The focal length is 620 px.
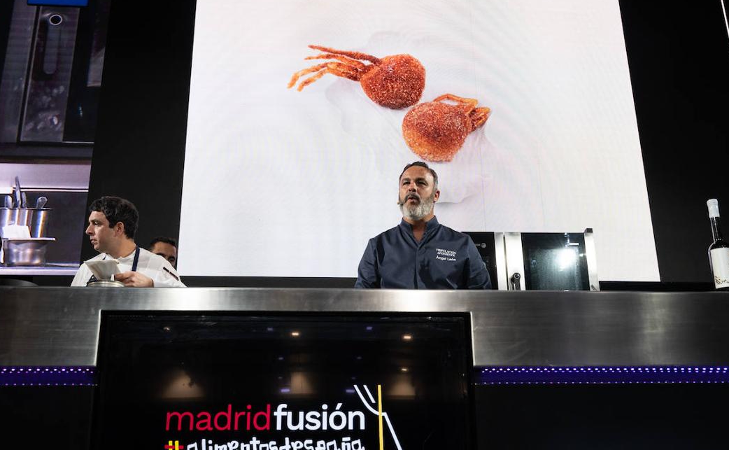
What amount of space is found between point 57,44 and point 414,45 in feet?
6.50

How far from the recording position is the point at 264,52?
342 cm

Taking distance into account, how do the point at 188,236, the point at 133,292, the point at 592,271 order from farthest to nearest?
the point at 188,236, the point at 592,271, the point at 133,292

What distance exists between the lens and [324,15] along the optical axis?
349 centimetres

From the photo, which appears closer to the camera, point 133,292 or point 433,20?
point 133,292

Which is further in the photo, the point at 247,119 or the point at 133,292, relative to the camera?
the point at 247,119

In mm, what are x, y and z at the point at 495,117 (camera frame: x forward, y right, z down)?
(3417, 718, -590)

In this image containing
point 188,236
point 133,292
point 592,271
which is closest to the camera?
point 133,292

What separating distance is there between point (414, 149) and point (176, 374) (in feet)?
7.85

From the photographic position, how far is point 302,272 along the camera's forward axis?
3.15 m

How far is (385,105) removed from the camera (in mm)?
3405

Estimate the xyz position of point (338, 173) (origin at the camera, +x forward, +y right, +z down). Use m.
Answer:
(3.29, -0.13, -0.27)

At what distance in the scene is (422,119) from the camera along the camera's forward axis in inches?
133

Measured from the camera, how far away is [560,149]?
3374 mm

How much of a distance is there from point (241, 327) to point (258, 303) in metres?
0.05

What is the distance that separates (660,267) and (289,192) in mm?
1999

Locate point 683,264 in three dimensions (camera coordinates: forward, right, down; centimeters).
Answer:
(336, 171, 21)

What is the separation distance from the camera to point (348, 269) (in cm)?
317

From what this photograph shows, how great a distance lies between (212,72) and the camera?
3.38 meters

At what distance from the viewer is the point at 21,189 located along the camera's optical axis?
3249mm

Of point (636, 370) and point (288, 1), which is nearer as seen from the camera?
point (636, 370)

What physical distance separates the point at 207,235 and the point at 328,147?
779 millimetres

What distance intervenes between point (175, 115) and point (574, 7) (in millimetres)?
2343
